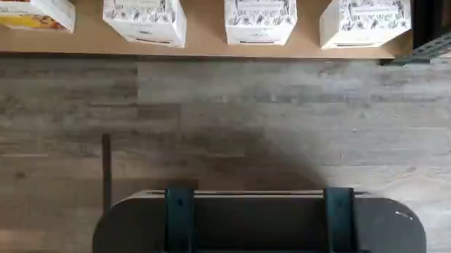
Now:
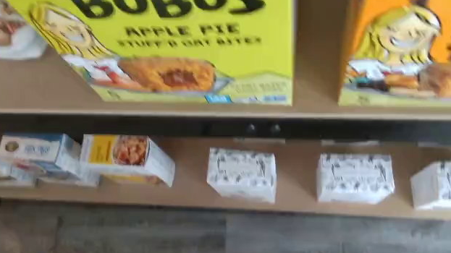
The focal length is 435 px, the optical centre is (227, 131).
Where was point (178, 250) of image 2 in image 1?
[88, 99]
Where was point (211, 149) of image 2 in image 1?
out of view
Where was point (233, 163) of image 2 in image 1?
out of view
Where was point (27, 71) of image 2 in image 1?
out of view
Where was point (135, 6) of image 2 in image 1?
out of view
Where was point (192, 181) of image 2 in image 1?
[95, 26]
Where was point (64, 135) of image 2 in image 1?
out of view
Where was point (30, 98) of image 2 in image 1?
out of view
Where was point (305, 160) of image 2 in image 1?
[216, 2]
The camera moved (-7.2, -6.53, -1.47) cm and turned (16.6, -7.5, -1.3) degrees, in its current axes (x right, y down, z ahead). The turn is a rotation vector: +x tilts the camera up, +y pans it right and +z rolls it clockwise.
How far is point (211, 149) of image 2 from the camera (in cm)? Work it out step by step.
Same point in image 1: out of view, so can't triangulate
Estimated depth: about 83.8 cm
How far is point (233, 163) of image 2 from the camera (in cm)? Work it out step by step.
Same point in image 1: out of view, so can't triangulate
Estimated depth: about 81.9 cm
